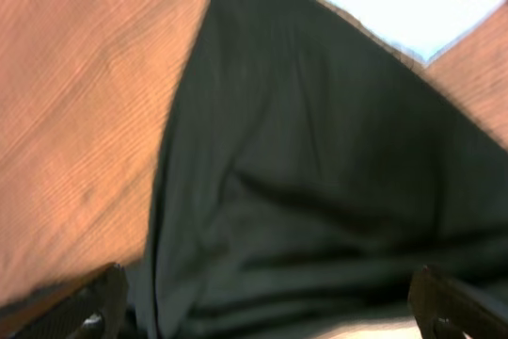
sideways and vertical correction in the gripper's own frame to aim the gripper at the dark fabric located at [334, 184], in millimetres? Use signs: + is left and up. (-54, -46)
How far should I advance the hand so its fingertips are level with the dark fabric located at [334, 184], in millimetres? 153
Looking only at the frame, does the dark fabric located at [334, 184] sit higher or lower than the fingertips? higher
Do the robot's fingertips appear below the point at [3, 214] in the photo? yes
